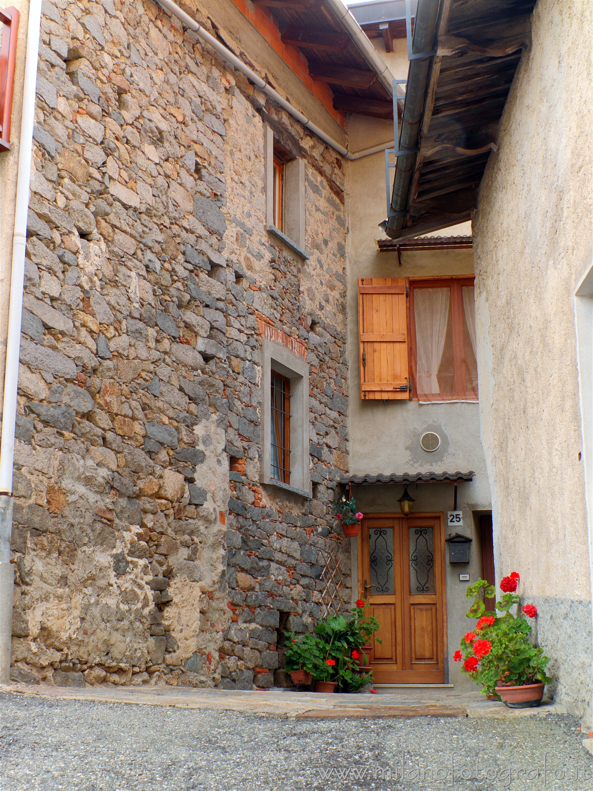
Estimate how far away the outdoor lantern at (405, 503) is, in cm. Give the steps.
Endpoints: (406, 485), (406, 517)
Actual span ≈ 34.2 cm
Span in pixels = 517 − 485 = 32 px
Focal length ≈ 830 px
Distance = focal length × actual span ÷ span in pixels = 830 × 34.2 ÷ 32 = 887.1 cm
